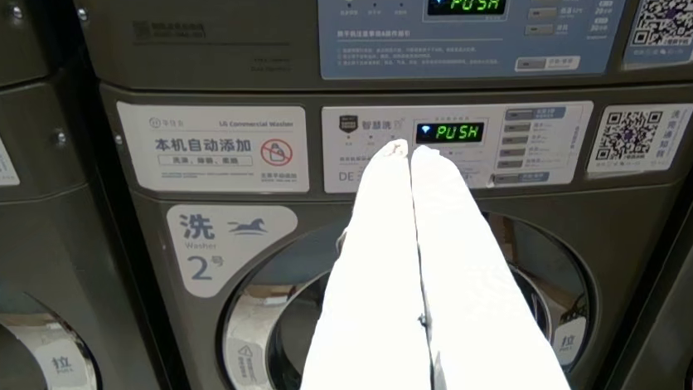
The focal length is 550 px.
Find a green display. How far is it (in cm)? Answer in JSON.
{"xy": [448, 134], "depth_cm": 56.7}
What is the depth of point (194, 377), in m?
0.820
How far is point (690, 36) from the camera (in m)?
0.529
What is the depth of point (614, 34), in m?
0.516
